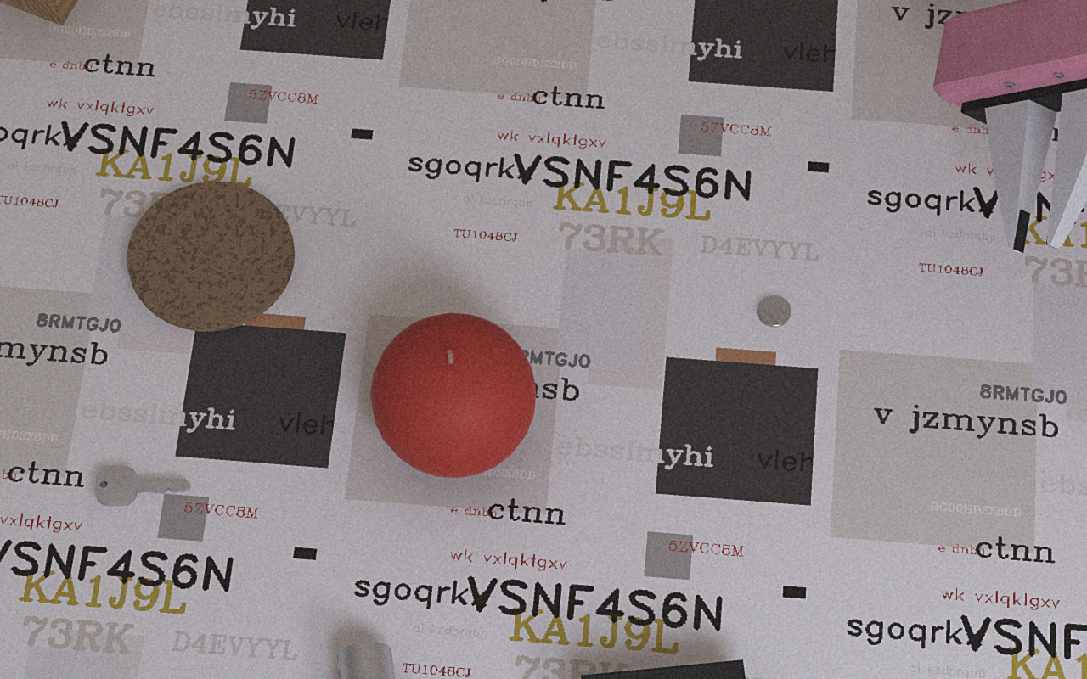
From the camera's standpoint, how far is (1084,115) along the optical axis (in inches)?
57.60

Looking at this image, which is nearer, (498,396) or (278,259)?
(498,396)

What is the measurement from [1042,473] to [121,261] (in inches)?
19.46

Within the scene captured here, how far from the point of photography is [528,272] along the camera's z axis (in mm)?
1597

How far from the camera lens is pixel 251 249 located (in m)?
1.601

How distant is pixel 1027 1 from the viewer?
58.97 inches

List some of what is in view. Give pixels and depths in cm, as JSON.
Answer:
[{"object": "key", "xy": [131, 485], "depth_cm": 154.0}]

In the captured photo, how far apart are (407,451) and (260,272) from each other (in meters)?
0.154

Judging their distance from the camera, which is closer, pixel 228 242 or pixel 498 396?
pixel 498 396

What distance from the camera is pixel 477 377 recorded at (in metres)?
1.486

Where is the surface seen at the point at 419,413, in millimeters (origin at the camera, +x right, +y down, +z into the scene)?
(-61, 37, 1485)

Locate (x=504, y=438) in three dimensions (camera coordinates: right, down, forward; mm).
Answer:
(-20, 49, 1498)

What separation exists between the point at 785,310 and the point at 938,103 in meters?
0.155

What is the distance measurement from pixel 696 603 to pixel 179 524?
265 millimetres

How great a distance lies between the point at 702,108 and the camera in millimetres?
1642

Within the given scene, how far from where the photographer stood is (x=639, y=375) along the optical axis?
5.147 ft

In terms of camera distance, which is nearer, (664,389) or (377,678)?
(377,678)

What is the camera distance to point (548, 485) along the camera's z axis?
154.1 centimetres
